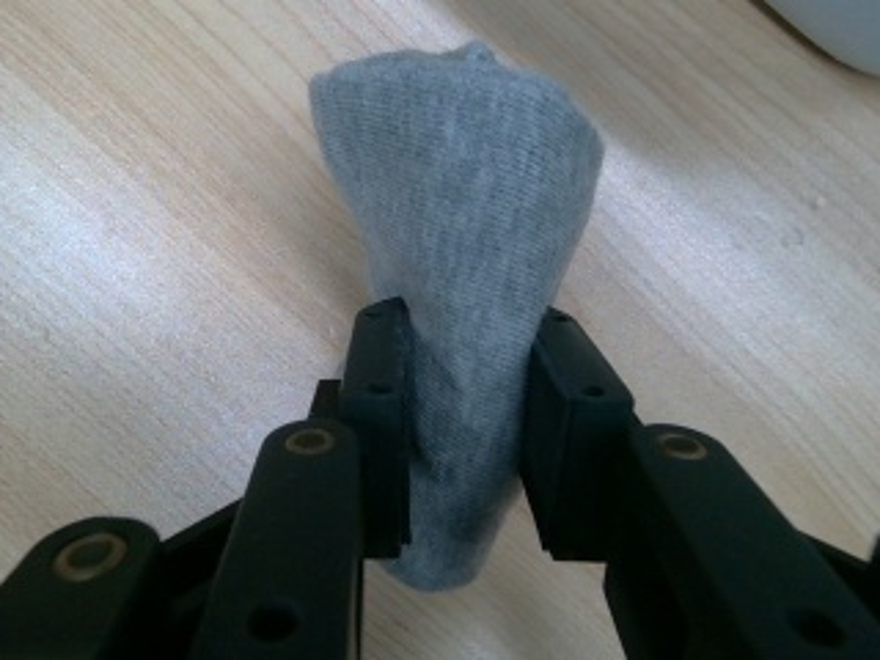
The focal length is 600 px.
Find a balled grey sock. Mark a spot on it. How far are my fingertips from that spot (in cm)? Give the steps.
Where the fingertips would meet: at (458, 364), depth ≈ 11.2 cm
Balled grey sock: at (457, 141), depth ≈ 7.2 cm
Ahead = object depth − fingertip depth = 7.2 − 11.2 = -4.0 cm
Right of the fingertips ≈ -0.3 cm
Down from the fingertips ≈ -2.9 cm
Straight-line distance = √(ahead² + right² + down²) = √((-4.0)² + (-0.3)² + (-2.9)²) = 4.9 cm
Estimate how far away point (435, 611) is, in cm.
13.9
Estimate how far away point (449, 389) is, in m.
0.08
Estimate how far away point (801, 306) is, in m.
0.14
